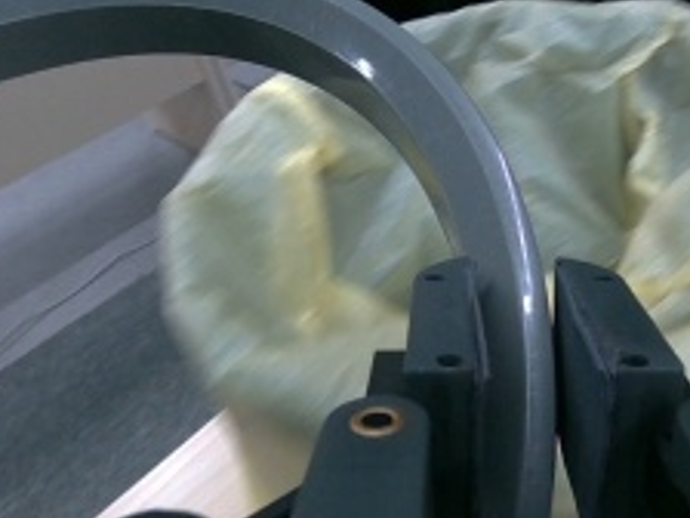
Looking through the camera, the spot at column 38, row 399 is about 150.2 cm away.
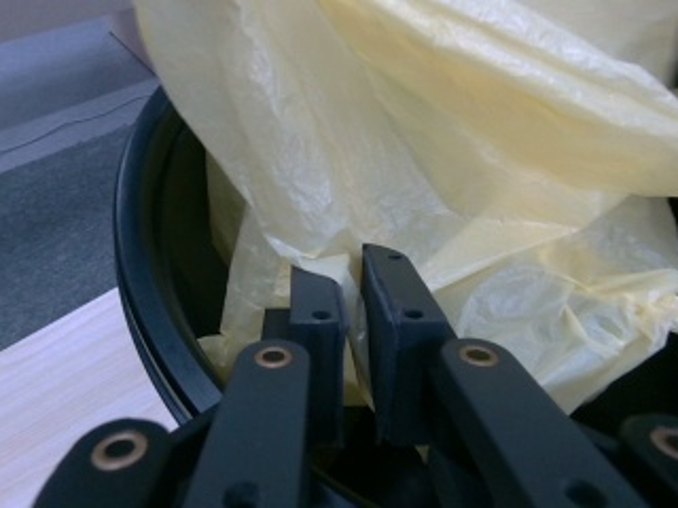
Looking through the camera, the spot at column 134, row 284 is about 9.5 cm away.
